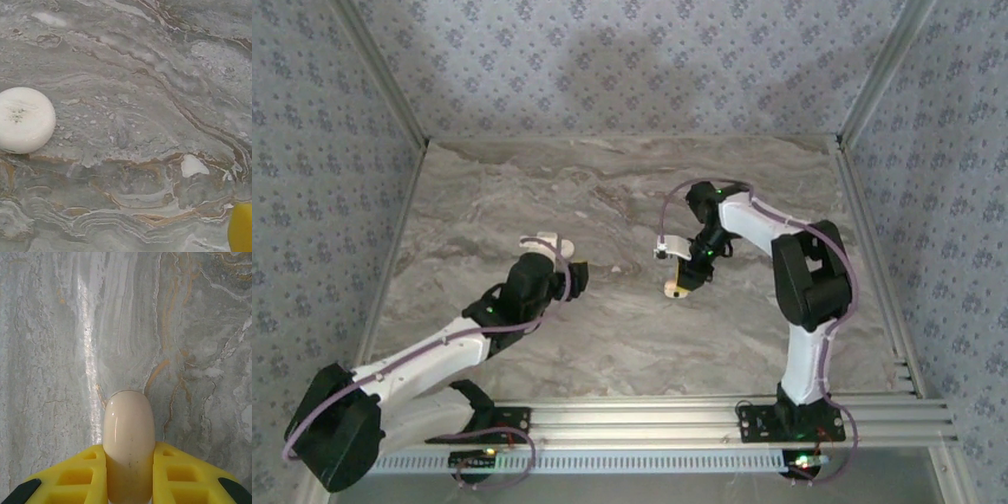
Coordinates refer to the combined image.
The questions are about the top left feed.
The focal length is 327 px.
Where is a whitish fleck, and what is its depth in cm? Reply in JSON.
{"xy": [192, 166], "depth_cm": 24.5}
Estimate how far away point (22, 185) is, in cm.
21.9
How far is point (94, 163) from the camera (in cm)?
23.5
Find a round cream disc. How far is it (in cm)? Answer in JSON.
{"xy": [21, 119], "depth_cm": 22.3}
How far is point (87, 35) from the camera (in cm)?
29.8
